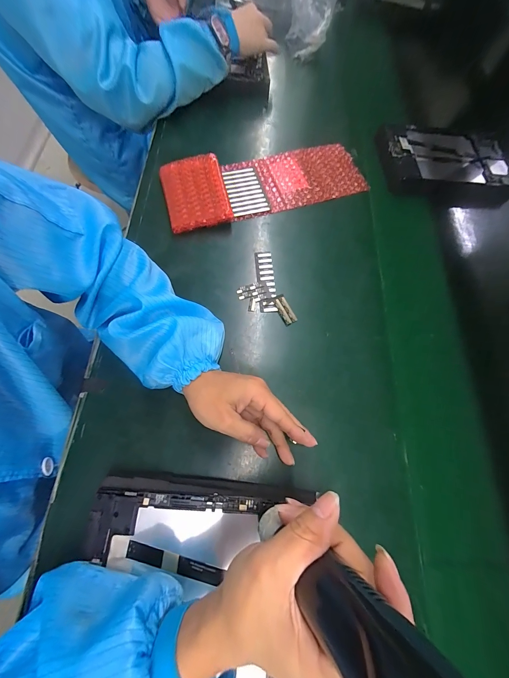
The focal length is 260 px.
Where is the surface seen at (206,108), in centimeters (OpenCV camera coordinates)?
(-9.3, -44.3, 50.2)

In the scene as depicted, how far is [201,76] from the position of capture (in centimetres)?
44.8

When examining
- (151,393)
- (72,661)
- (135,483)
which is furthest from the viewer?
(151,393)

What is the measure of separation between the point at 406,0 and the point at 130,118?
954mm

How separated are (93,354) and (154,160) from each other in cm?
34.6

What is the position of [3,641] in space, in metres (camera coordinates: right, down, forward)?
(-0.179, 0.217, 0.187)

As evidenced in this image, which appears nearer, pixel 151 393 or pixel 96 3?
pixel 151 393

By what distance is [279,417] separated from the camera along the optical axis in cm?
26.1

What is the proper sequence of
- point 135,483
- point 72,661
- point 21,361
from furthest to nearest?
point 135,483
point 21,361
point 72,661

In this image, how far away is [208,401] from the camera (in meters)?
0.259

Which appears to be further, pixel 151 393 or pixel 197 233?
pixel 197 233

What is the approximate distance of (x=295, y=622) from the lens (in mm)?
136

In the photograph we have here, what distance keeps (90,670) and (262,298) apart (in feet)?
1.127

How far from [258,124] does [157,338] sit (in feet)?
1.556

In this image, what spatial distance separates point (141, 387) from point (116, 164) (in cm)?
61.7

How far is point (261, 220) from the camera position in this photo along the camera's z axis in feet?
1.370

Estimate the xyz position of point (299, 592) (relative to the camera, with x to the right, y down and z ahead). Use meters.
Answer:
(0.024, 0.137, 0.142)

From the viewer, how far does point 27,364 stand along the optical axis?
238mm

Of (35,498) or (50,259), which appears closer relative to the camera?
(50,259)

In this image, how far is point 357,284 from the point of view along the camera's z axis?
387 mm

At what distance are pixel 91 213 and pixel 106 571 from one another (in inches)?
13.82

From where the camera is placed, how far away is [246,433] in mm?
256

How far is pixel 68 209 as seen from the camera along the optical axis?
283mm
